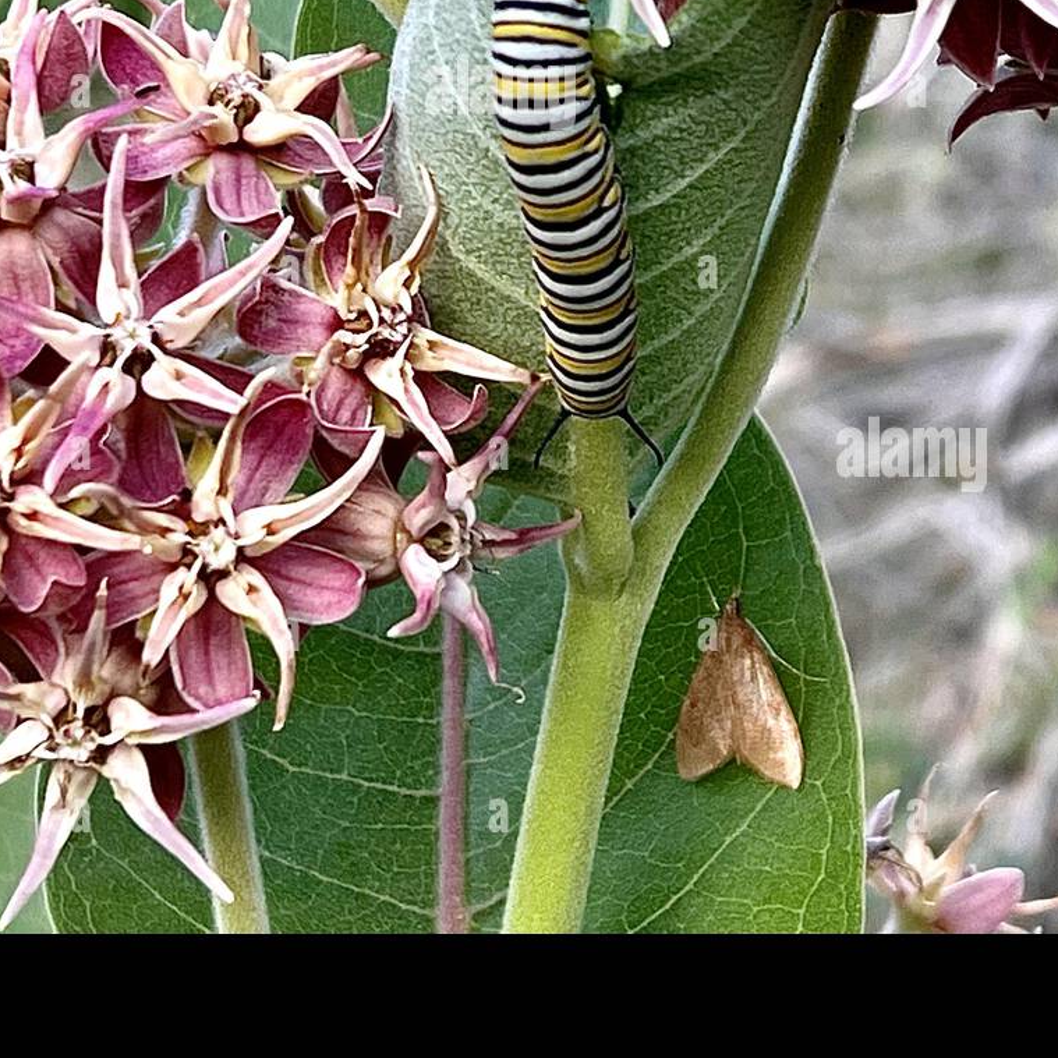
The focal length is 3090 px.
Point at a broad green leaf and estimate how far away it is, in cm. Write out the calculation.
Position in the image: (651, 817)
Endpoints: (57, 876), (846, 687)
Size in the image = sqrt((846 - 57)**2 + (876 - 687)**2) = 811 px
Actual size ~ 7.3 cm
Distance from the camera = focal length * actual size / size in the image = 3090 * 7.3 / 811 = 27.8 cm
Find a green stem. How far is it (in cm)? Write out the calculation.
Position in the image: (665, 522)
Endpoints: (506, 929), (869, 14)
Size in the image = sqrt((869 - 506)**2 + (929 - 14)**2) = 984 px
Actual size ~ 7.8 cm
Distance from the camera = focal length * actual size / size in the image = 3090 * 7.8 / 984 = 24.5 cm
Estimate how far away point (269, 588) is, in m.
0.221
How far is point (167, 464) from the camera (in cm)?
22.3
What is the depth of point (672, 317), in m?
0.230
